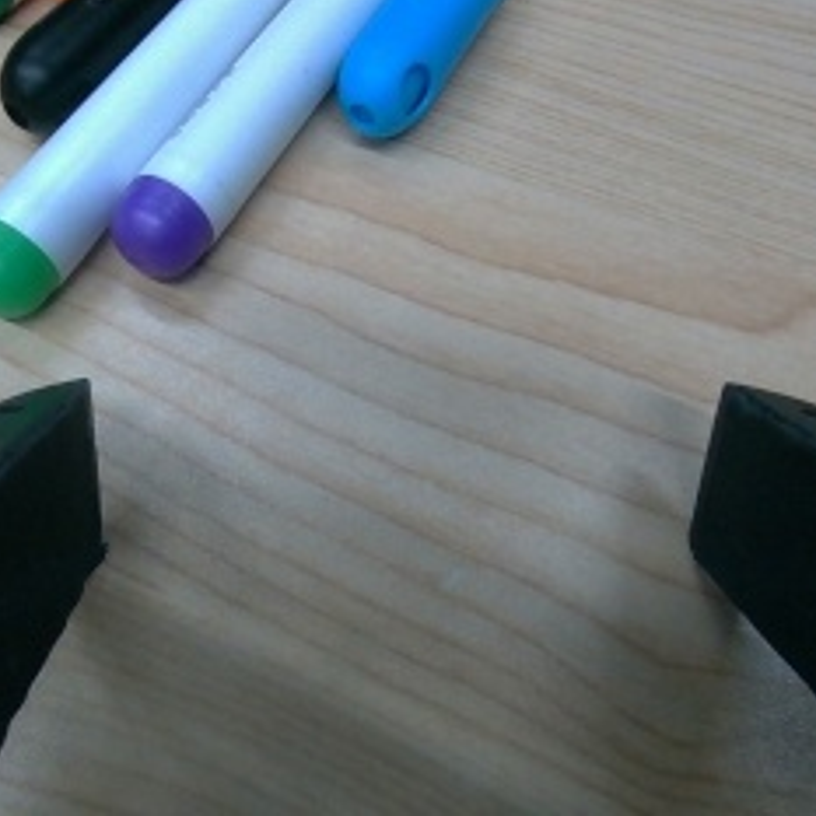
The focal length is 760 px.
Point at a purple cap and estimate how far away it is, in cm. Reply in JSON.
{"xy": [159, 225], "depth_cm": 11.2}
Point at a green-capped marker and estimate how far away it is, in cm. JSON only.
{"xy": [5, 271], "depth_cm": 11.0}
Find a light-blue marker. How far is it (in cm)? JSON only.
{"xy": [422, 29], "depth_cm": 12.7}
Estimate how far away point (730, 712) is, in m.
0.093
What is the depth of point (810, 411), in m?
0.080
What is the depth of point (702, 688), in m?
0.094
